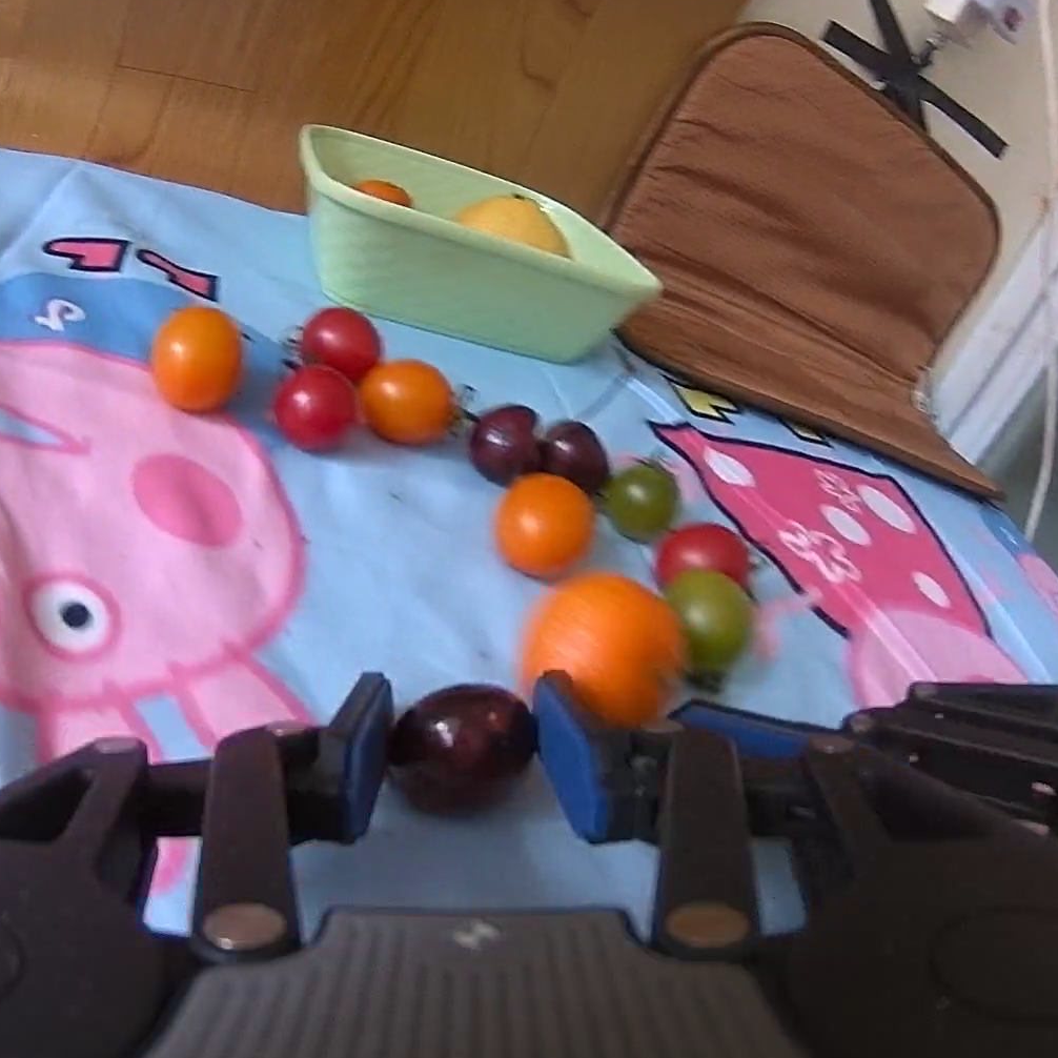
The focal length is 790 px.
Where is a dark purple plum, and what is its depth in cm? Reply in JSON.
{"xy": [569, 448], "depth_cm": 26.0}
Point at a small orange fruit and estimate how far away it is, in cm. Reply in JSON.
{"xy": [610, 633], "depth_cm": 16.7}
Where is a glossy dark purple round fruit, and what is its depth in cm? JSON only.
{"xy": [505, 439], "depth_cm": 25.3}
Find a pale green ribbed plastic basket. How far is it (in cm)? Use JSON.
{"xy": [416, 268], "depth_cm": 31.5}
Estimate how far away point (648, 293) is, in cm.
35.0
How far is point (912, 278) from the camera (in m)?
0.574
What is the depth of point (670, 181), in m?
0.487
